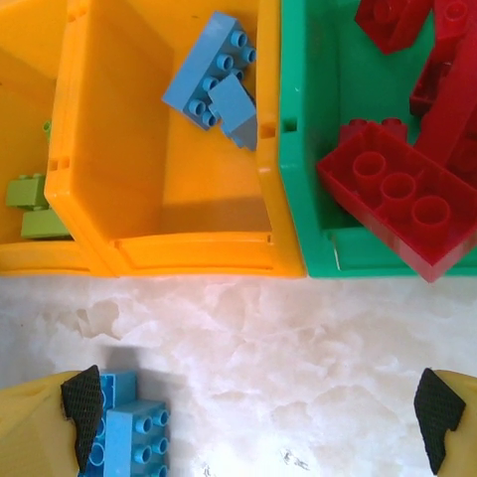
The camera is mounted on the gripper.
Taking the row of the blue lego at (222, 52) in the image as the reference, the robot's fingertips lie below it.
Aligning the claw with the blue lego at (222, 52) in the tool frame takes 1.9 cm to the left and 7.4 cm up.
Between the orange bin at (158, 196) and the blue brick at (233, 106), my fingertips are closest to the blue brick.
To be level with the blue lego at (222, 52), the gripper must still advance 19.0 cm.
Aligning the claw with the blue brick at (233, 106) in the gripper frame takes 1.2 cm to the left and 4.6 cm up.
